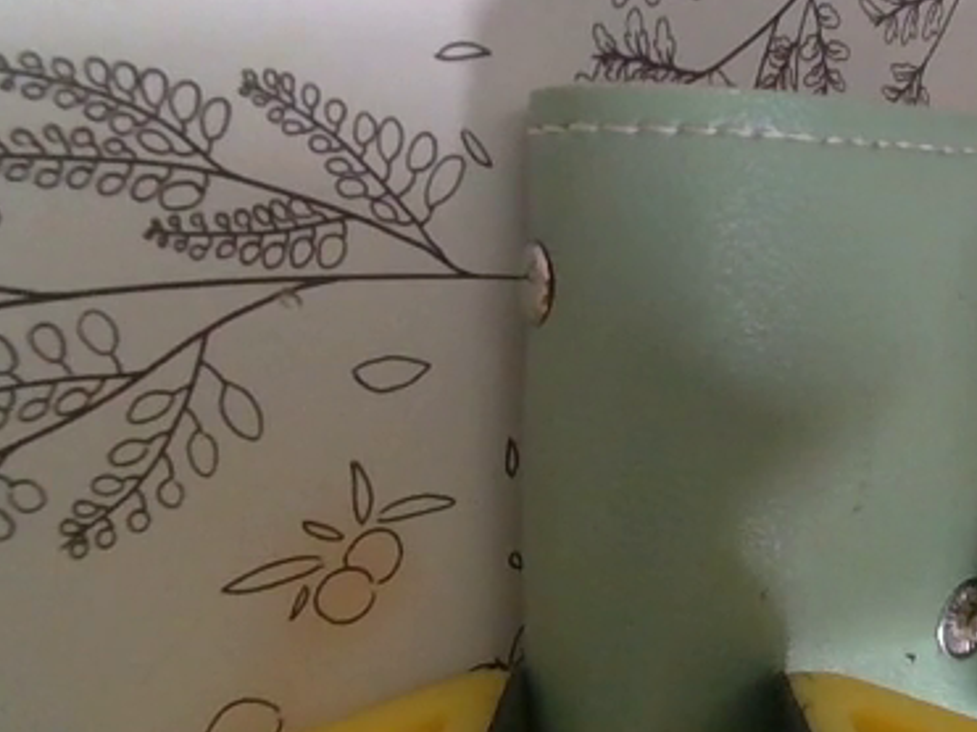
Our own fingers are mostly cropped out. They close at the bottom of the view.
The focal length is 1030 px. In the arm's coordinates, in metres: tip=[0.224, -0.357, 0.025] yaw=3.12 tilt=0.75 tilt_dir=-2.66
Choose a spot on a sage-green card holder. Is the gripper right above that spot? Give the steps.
Sage-green card holder: at (807, 393)
Where the gripper would land: (650, 719)
Gap right in the image ≈ 0.008 m
Gap up in the image ≈ 0.030 m
Image right, in the arm's axes = (cos(yaw), sin(yaw)) = (cos(3.12), sin(3.12)) = (-1.000, 0.022)
Image up, in the arm's axes = (-sin(yaw), cos(yaw)) = (-0.022, -1.000)
Move = gap right × image right + gap up × image up = 0.008 × (-1.000, 0.022) + 0.030 × (-0.022, -1.000) = (-0.009, -0.030) m
Target = tip + move = (0.224, -0.357) + (-0.009, -0.030) = (0.215, -0.387) m
Length of the move = √((-0.009)² + (-0.030)²) = 0.031 m
Lined up (within 0.02 m)? 0.031 ≥ 0.02, so no
